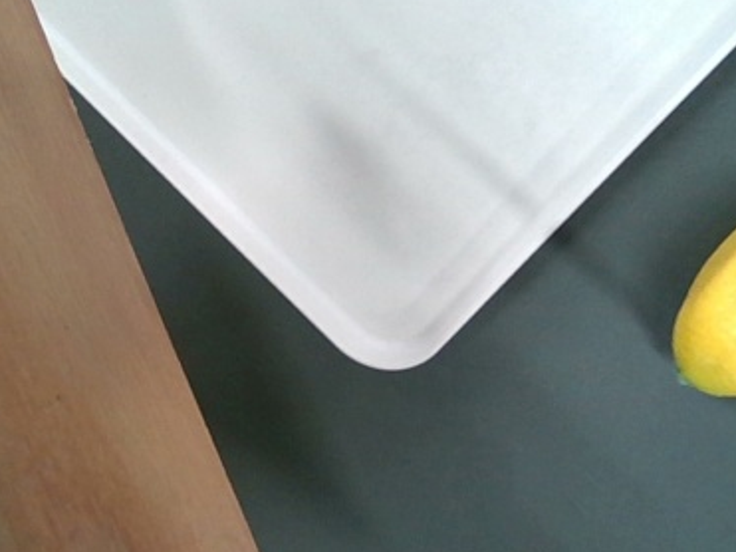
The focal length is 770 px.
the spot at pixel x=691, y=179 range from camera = 29 cm
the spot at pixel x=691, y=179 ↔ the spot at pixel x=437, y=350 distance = 13 cm
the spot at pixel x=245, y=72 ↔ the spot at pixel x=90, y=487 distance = 22 cm
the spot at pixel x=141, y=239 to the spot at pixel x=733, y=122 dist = 28 cm
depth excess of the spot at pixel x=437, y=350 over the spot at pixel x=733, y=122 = 7 cm
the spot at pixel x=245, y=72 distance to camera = 35 cm
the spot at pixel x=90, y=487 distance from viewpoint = 17 cm
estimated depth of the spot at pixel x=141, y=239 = 40 cm
